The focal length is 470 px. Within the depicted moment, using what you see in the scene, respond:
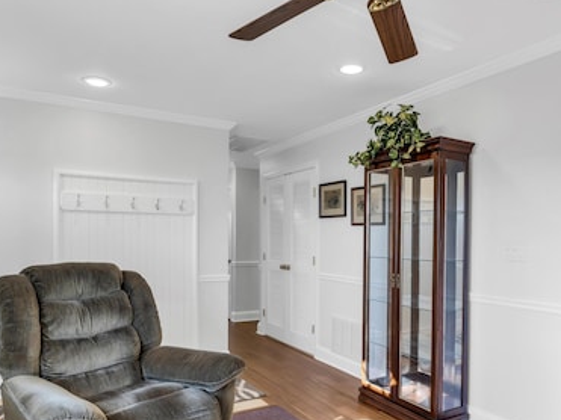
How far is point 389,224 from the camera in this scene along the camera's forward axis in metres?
3.36

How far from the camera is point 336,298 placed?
177 inches

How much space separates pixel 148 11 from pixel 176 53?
1.72ft

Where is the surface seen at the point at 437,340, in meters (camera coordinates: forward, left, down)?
(2.96, -1.02, 0.85)

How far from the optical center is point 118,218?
4103 millimetres

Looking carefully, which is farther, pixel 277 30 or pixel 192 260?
pixel 192 260

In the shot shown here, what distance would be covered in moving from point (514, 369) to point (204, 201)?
2947 millimetres

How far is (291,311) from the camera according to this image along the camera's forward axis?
17.4 ft

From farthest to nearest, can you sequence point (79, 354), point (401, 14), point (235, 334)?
point (235, 334), point (79, 354), point (401, 14)

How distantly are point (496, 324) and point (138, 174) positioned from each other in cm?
309

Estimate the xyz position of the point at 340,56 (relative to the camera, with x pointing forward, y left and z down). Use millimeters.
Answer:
(2919, -373, -925)

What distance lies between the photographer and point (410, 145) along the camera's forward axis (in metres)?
3.15

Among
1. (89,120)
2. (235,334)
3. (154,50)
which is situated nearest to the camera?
(154,50)

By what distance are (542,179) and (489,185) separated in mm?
371

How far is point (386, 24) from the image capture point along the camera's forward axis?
1.83 metres

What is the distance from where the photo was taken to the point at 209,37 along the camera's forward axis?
2.70 meters

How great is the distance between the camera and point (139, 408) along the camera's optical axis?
204 cm

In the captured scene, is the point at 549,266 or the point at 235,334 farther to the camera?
the point at 235,334

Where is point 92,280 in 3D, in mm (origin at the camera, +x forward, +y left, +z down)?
(2597, 1016, 389)

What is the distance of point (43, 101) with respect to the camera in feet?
12.7

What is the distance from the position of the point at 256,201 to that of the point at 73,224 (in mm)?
3368

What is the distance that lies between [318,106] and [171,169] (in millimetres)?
1438

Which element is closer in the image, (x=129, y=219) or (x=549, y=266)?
(x=549, y=266)
